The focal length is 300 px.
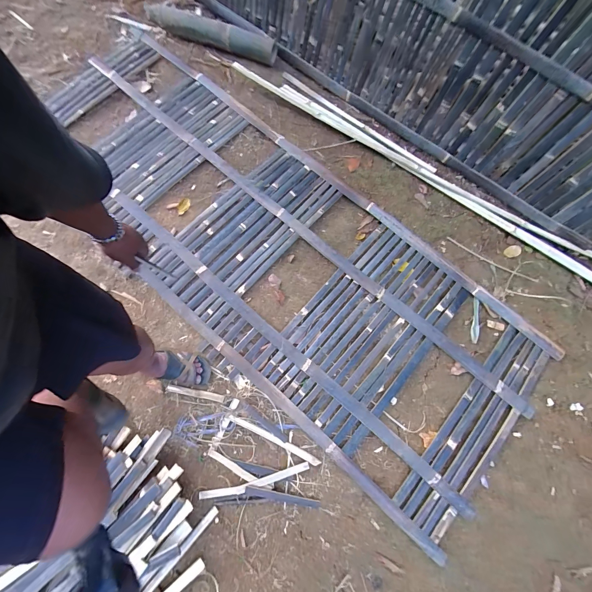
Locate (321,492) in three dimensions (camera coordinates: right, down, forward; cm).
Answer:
(8.5, 65.4, 99.1)

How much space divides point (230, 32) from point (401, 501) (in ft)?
7.09

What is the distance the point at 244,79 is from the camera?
1485mm

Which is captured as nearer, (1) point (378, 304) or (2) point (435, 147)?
(1) point (378, 304)

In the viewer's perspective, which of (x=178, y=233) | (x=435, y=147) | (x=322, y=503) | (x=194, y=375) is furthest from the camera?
(x=435, y=147)

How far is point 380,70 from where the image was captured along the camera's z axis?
148.2 centimetres

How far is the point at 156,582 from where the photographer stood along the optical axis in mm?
897

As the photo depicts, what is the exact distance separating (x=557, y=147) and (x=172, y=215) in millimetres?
1567

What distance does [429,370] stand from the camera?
3.669ft

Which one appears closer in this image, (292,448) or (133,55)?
(292,448)

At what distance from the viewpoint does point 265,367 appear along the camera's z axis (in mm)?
1108

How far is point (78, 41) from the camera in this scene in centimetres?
153.5

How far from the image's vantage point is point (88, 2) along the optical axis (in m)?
1.62

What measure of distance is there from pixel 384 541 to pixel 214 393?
73.4 cm

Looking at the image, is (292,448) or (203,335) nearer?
(292,448)

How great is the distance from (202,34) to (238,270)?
4.052ft

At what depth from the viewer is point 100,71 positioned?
1.46 meters

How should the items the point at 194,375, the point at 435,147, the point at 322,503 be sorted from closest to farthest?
the point at 322,503
the point at 194,375
the point at 435,147

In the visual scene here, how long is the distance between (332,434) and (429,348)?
49.0 centimetres

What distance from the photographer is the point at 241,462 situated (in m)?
1.02

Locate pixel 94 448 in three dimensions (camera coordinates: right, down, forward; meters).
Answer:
(-0.345, 0.262, 0.509)

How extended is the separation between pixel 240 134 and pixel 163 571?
1.69m

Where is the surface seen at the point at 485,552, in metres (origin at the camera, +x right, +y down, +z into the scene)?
(0.599, 0.812, 0.942)
